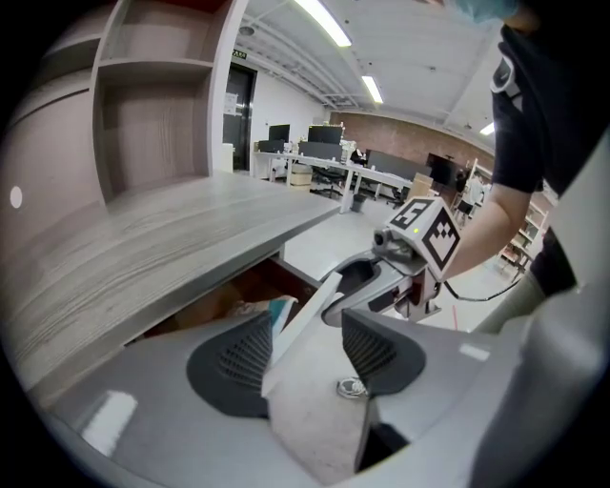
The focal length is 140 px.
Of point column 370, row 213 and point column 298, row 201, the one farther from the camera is point column 370, row 213.
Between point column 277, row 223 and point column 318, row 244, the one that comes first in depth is point column 277, row 223.
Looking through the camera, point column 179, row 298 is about 5.9 cm away.
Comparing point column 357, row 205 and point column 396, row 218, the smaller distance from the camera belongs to point column 396, row 218.
